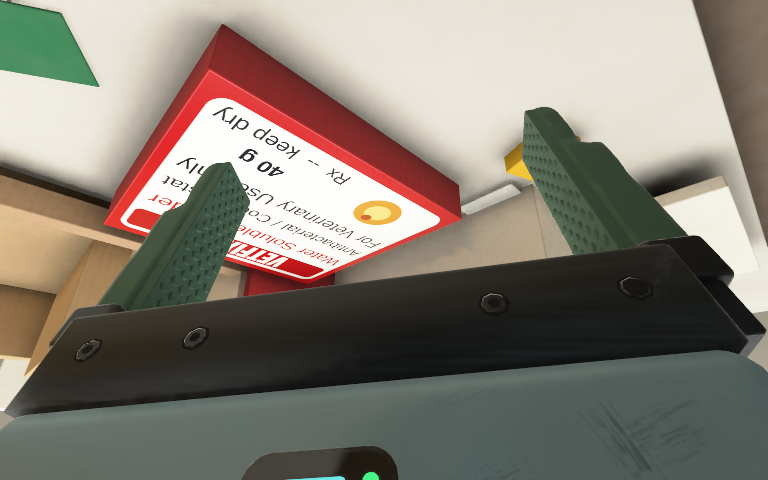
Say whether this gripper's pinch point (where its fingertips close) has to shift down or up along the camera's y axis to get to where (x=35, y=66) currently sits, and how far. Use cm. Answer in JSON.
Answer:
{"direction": "up", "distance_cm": 11.5}

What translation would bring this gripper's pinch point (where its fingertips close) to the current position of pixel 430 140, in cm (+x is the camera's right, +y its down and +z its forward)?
(5.2, -7.3, 25.5)

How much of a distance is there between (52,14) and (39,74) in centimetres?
7.5

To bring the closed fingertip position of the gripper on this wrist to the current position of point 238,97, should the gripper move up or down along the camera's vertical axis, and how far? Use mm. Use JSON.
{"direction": "up", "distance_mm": 76}

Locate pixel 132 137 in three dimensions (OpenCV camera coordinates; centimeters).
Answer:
(-26.4, -10.8, 40.4)

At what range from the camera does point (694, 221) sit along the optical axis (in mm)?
460

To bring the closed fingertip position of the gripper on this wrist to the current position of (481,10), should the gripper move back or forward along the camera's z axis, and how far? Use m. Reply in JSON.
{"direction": "forward", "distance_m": 0.130}

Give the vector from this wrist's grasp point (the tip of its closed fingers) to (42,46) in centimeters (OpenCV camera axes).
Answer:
(-26.9, -12.3, 15.7)

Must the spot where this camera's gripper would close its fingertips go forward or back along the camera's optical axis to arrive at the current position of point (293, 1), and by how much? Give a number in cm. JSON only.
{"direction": "forward", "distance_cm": 12.5}

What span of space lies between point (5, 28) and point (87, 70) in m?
0.053

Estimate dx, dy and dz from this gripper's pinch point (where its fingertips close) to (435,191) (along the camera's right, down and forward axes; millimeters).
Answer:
(61, -23, 280)

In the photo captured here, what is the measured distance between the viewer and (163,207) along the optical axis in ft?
1.425

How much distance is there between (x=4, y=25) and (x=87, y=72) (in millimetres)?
54

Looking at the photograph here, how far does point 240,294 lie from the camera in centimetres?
59.0

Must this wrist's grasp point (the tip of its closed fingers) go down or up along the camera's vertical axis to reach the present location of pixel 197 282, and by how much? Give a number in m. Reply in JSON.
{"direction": "down", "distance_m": 0.044}

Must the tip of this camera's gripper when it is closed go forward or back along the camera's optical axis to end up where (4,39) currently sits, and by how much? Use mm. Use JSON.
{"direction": "forward", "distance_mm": 152}

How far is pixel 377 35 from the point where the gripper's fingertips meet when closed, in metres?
0.195

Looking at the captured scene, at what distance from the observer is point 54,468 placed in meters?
0.052

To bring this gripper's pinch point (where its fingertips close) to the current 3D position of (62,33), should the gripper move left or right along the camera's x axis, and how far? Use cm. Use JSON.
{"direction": "left", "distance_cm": 24.5}

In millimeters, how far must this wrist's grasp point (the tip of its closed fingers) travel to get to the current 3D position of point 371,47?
199
